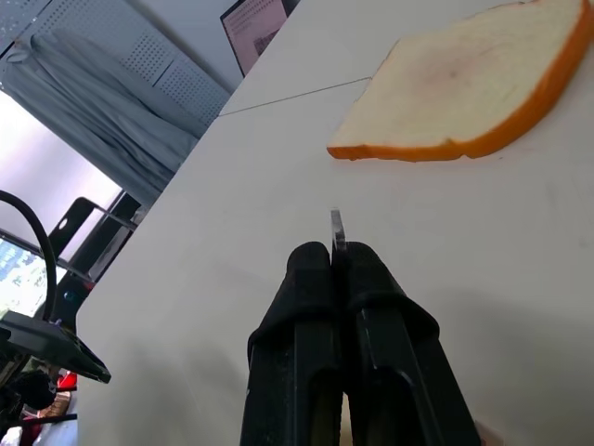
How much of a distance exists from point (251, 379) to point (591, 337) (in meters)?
0.111

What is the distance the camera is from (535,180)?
152 millimetres

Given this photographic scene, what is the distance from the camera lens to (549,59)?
16.8 cm

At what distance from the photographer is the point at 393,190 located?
0.210m

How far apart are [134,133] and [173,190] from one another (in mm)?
908

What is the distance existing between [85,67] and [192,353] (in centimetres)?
138.6

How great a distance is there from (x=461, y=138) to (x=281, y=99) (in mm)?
300

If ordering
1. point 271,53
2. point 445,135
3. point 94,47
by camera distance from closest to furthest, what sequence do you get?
point 445,135, point 271,53, point 94,47

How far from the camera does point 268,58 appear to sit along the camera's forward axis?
601mm

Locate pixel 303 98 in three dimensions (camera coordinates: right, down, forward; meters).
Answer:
(0.011, -0.135, 0.392)

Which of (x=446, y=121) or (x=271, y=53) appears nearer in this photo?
(x=446, y=121)

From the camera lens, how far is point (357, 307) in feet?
0.217

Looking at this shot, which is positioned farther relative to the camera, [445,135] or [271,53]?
[271,53]

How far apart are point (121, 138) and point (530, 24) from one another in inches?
55.14

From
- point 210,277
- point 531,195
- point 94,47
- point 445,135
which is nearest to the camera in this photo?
point 531,195

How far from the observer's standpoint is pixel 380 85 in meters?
0.267

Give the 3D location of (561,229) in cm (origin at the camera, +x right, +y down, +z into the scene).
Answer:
(9.9, 0.3, 13.4)

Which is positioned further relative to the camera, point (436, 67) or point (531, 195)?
point (436, 67)

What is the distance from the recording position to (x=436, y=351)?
6.3cm

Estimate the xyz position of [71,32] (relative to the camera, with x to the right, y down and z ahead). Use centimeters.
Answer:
(-77.6, -66.6, 125.8)

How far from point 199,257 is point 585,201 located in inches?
11.80

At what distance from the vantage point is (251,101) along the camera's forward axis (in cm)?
52.9

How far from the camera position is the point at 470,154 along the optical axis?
0.596 feet
